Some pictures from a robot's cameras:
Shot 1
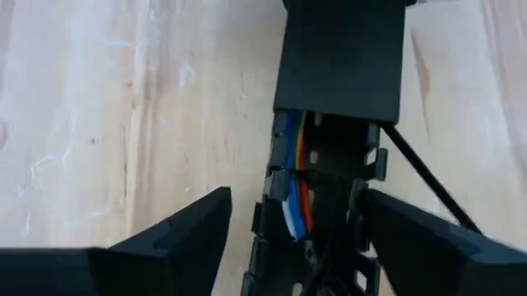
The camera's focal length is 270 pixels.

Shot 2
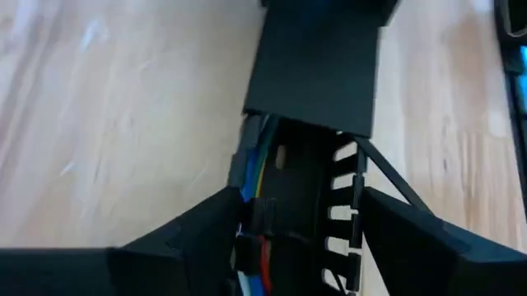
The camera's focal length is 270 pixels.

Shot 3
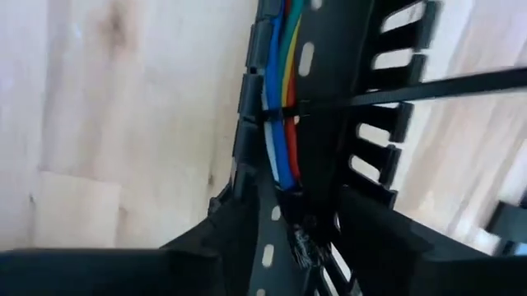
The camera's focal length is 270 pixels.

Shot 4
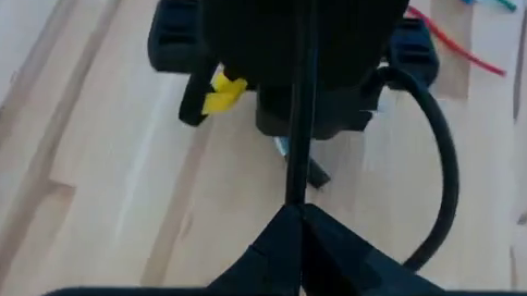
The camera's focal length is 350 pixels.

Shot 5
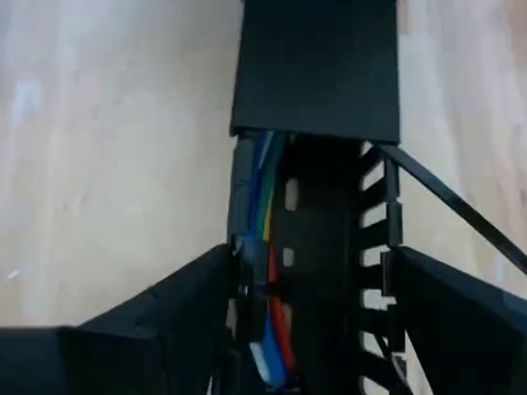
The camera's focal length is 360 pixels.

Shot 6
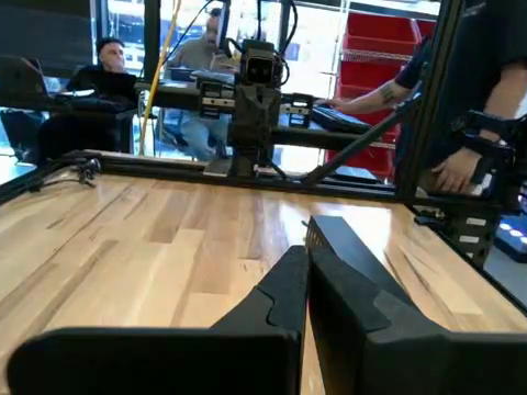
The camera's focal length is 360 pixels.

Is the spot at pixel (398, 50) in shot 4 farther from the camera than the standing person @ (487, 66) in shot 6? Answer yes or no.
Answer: No.
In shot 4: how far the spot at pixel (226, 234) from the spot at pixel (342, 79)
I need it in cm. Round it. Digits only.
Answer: 17
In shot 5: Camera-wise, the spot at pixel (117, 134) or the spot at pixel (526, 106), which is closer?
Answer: spot at pixel (117, 134)
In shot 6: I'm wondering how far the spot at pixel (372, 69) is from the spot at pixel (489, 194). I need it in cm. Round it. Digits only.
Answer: 240
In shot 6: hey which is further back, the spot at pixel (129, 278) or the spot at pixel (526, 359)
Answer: spot at pixel (129, 278)
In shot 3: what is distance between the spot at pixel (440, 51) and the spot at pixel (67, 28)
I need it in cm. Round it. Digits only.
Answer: 21
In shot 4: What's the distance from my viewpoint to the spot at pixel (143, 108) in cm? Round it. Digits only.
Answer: 30
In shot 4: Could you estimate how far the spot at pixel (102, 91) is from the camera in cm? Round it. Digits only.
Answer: 30
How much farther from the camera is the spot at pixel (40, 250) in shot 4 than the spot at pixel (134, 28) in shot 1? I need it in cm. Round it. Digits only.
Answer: 9
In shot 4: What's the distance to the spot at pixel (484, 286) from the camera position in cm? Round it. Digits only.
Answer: 28
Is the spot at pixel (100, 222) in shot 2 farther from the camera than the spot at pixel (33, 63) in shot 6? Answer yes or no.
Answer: No.
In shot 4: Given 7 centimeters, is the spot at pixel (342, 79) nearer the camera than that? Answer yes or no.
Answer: No.
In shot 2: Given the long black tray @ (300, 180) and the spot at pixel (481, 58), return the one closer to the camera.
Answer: long black tray @ (300, 180)
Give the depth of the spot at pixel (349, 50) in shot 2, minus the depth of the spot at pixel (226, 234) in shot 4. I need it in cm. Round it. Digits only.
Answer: -16
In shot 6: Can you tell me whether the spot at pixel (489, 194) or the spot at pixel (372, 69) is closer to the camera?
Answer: spot at pixel (489, 194)
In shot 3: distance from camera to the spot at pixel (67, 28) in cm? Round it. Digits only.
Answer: 12
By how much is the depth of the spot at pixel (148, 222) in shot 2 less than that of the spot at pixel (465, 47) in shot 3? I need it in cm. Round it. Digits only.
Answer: 5
